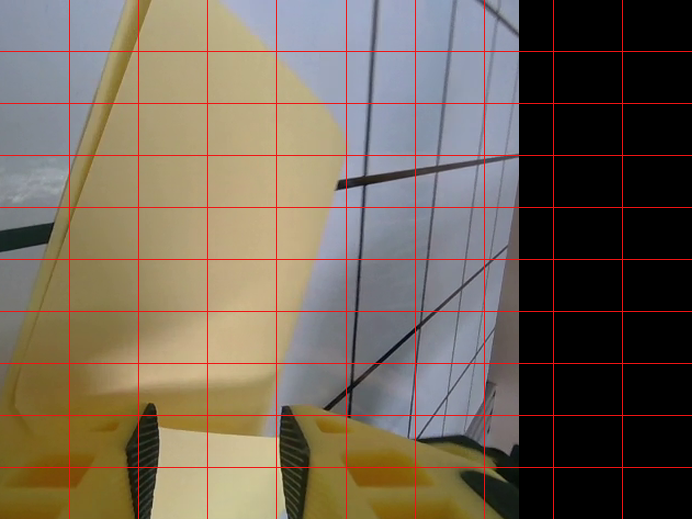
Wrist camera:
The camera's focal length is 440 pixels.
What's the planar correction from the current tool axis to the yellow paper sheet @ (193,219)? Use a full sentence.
In the wrist camera view, aligning the jaws with the yellow paper sheet @ (193,219) takes a move of 0.7 cm left and 3.2 cm up.

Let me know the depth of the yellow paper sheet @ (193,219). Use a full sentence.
From the lens, the yellow paper sheet @ (193,219) is about 11.5 cm away.

